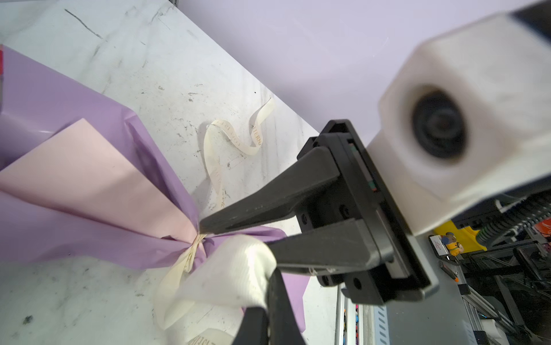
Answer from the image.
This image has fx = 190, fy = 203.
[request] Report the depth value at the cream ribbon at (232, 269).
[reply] From the viewpoint of this photo, the cream ribbon at (232, 269) is 8.2 cm away.
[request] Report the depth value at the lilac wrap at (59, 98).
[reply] From the viewpoint of this photo, the lilac wrap at (59, 98) is 15.6 cm away.
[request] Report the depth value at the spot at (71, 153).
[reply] From the viewpoint of this photo, the spot at (71, 153) is 14.6 cm away.
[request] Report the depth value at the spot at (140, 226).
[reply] From the viewpoint of this photo, the spot at (140, 226) is 18.4 cm away.
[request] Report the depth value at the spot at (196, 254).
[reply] From the viewpoint of this photo, the spot at (196, 254) is 22.3 cm away.
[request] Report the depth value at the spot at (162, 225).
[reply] From the viewpoint of this photo, the spot at (162, 225) is 19.6 cm away.
